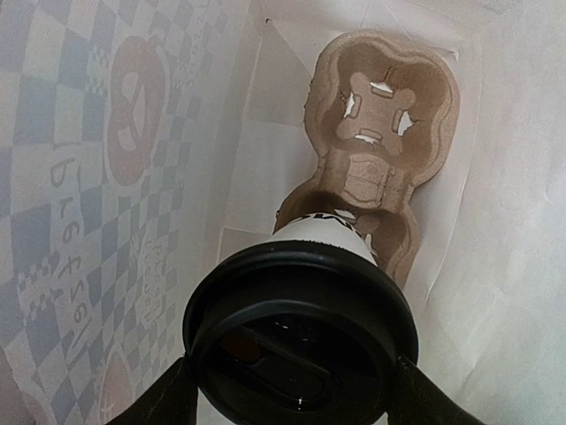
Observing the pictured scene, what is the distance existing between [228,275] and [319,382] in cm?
4.6

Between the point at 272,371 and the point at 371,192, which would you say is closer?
the point at 272,371

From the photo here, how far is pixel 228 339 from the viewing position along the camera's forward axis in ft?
0.289

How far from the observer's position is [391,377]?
0.257 feet

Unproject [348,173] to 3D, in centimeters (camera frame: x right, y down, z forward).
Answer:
(4.1, -3.1, 20.0)

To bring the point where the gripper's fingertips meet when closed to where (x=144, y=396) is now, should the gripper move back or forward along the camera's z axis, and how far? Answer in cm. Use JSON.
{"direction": "back", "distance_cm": 2.7}

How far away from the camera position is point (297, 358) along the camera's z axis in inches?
3.29

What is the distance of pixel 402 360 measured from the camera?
3.16 inches

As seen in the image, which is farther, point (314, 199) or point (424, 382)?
point (314, 199)

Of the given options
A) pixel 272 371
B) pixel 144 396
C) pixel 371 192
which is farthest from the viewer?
pixel 371 192

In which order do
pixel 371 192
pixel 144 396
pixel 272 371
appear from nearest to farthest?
pixel 144 396 < pixel 272 371 < pixel 371 192

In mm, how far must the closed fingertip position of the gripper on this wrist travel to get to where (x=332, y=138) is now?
155

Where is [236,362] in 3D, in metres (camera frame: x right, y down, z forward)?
(-0.017, 0.048, 0.090)

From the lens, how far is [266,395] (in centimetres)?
8.9

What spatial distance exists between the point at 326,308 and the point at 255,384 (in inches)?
1.61

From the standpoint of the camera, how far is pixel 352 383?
0.269 ft

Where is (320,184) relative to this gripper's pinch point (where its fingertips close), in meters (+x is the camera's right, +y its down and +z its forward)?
(0.021, -0.076, 0.111)

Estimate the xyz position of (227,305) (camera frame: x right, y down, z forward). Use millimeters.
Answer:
(-18, 25, 83)

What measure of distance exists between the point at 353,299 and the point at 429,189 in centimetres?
17.6

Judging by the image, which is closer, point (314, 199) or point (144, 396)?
point (144, 396)

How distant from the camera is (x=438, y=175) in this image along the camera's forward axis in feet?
0.713

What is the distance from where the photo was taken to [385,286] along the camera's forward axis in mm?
87

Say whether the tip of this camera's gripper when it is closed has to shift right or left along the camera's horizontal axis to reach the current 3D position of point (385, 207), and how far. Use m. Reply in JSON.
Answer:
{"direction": "right", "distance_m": 0.068}

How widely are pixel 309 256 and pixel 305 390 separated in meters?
0.045

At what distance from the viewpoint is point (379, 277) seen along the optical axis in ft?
0.287

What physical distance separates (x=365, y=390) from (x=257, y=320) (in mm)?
36
